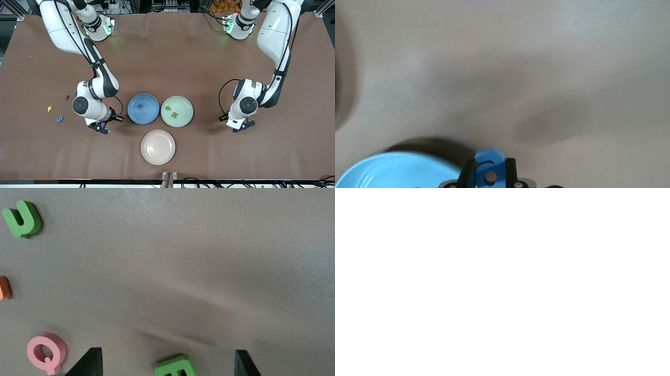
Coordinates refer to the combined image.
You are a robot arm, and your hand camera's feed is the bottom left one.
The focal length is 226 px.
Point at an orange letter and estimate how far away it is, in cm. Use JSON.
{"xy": [1, 287], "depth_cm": 18.9}
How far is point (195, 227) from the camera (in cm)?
16.5
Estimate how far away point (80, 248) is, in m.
0.180
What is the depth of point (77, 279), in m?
0.186
